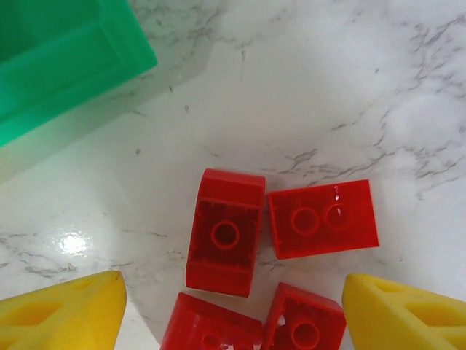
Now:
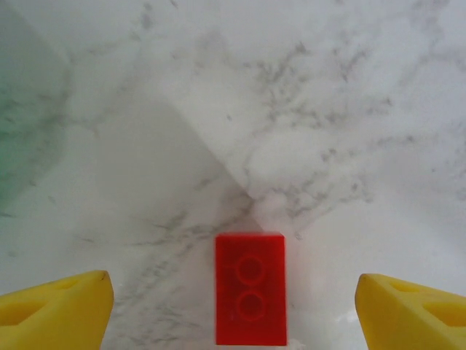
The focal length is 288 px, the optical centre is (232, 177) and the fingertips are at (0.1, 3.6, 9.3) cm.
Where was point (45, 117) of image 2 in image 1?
[195, 28]
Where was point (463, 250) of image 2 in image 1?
out of view
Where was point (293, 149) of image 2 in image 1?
[432, 114]
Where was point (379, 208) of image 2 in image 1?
out of view
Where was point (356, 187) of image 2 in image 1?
out of view
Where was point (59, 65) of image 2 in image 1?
out of view
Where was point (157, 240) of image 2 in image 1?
[283, 170]
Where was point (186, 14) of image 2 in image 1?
out of view
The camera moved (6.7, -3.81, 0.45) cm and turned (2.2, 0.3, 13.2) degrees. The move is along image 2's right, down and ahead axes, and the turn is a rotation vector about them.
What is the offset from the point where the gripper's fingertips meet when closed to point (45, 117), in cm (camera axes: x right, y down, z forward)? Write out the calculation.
Same point in image 1: (195, 28)
Lens distortion: small
Corrected for the turn = (195, 28) rotated by (-2.2, -0.3, -13.2) degrees = (163, 54)
Shift in x = 163 - 45 = 118 px
Pixels from centre = 163 - 232 = -69 px
Depth = (focal length * move right - pixels from centre * move ahead) / shift = (288 * 6.7 - (-69) * 0.45) / 118 = (1929.6 - (-31.05)) / 118 = 1960.65 / 118 = 16.6 cm
Right of the camera: about -11.0 cm
Down from the camera: about -3.5 cm
Offset = (right, down, depth) - fingertips = (-11.0, -3.5, 16.6) - (0.1, 3.6, 9.3) = (-11.1, -7.1, 7.3) cm
Would closing now pinch that exact spot? no
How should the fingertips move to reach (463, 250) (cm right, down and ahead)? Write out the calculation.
Same point in image 1: out of view, so can't triangulate
Depth: about 14.6 cm
Right of the camera: about 11.9 cm
Down from the camera: about 3.8 cm
Offset = (right, down, depth) - fingertips = (11.9, 3.8, 14.6) - (0.1, 3.6, 9.3) = (11.8, 0.2, 5.3) cm
Would closing now pinch that exact spot? no
